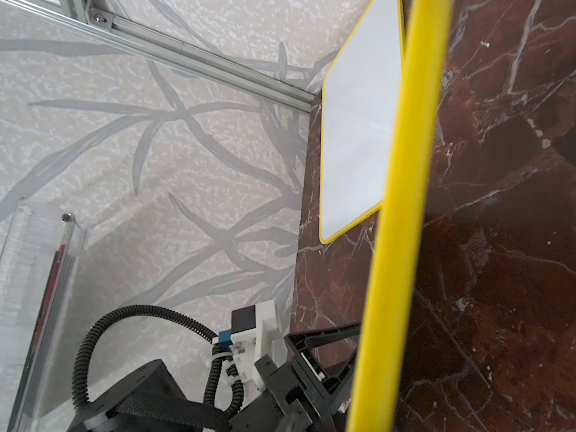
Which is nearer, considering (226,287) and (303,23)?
(303,23)

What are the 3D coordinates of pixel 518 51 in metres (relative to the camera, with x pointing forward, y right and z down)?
(0.238, 0.173, -0.114)

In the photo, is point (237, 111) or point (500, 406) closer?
point (500, 406)

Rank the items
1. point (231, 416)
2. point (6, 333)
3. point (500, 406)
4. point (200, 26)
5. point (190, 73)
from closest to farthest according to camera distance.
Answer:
point (500, 406) → point (231, 416) → point (6, 333) → point (200, 26) → point (190, 73)

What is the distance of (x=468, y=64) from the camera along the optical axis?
0.28m

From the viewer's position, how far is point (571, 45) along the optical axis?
0.656 ft

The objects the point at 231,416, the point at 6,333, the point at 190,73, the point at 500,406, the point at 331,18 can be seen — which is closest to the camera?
the point at 500,406

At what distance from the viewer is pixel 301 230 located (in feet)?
1.96

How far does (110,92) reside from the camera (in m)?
0.62

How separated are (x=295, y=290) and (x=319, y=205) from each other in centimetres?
14.3

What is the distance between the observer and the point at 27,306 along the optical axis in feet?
1.45

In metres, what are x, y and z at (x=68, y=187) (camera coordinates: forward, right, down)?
(0.577, -0.329, -0.038)

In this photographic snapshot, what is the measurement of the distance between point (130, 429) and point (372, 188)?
304mm

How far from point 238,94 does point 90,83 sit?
237 mm

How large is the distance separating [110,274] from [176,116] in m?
0.28

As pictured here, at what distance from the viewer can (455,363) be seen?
0.24 metres

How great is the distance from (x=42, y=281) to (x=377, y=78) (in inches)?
18.65

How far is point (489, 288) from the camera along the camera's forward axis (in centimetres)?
22.2

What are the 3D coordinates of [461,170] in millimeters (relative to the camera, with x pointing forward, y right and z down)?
(269, 147, -35)

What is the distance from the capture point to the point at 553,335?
175 mm

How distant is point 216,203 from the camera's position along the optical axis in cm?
64.3

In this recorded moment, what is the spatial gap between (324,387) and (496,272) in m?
0.15
